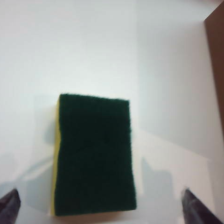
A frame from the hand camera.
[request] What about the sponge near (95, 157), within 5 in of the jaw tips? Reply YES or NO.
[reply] YES
